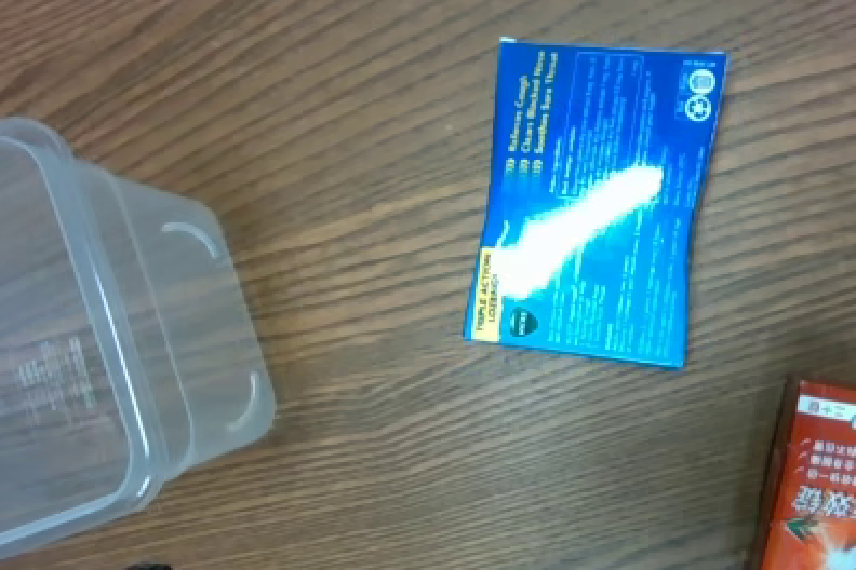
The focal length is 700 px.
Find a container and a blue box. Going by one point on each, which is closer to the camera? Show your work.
Container: pixel (42, 363), depth ≈ 34.0 cm
Blue box: pixel (608, 111), depth ≈ 24.9 cm
Compare the depths: 24.9 < 34.0
Answer: blue box
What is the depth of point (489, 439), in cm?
29.4
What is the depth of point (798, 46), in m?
0.262
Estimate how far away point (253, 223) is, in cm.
31.3
